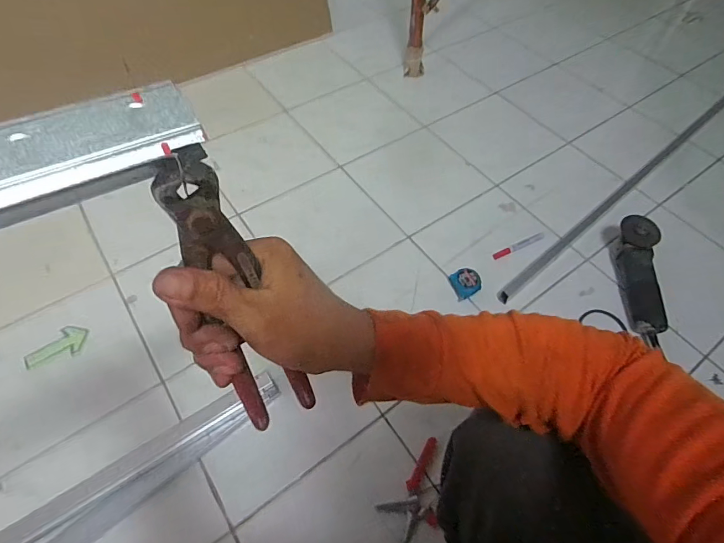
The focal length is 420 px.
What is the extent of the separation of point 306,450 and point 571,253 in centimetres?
71.5

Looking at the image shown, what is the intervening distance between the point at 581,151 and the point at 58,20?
1.455 meters

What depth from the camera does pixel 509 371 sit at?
0.297 m

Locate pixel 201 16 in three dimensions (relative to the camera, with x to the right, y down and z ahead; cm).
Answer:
(-49.5, -79.6, 133.0)

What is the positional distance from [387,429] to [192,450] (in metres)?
0.334

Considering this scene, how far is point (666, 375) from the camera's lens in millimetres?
280

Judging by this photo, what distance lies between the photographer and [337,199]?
104.4 cm

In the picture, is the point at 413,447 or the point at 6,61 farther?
the point at 6,61

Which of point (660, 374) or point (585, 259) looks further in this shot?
point (585, 259)

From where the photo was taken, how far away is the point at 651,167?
107.3cm

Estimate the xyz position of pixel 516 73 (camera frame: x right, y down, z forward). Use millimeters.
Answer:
(594, -756, 1545)

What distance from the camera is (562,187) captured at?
1.195m

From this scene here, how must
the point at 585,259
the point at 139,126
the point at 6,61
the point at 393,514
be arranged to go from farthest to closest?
1. the point at 6,61
2. the point at 585,259
3. the point at 393,514
4. the point at 139,126

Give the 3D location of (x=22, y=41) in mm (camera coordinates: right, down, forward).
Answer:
(-864, -588, 1124)

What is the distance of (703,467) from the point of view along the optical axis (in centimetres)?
21.6

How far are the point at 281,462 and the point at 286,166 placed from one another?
71.4 centimetres

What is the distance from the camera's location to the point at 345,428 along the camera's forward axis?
29.13 inches

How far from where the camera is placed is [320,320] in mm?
258

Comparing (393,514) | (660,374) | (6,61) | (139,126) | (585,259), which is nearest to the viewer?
(139,126)

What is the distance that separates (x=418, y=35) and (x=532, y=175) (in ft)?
1.786

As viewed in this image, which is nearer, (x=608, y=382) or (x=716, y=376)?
(x=608, y=382)

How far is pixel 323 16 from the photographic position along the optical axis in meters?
1.425

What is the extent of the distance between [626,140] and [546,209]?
0.275m
